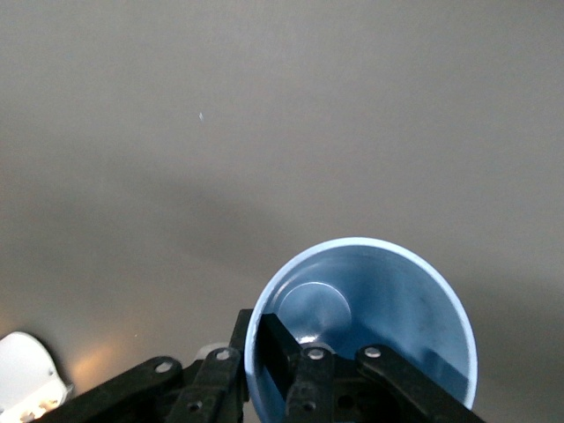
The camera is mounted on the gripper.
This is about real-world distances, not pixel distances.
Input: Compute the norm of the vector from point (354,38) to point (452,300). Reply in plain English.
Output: About 0.305 m, straight-line.
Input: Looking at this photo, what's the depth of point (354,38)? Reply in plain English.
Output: Close to 0.349 m.
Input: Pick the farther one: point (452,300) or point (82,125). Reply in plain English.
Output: Point (82,125) is farther.
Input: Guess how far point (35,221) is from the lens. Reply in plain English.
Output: It's 0.553 m away.
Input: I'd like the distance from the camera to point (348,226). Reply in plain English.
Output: Point (348,226) sits about 0.387 m away.
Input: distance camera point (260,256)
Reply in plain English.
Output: 0.430 m or so.
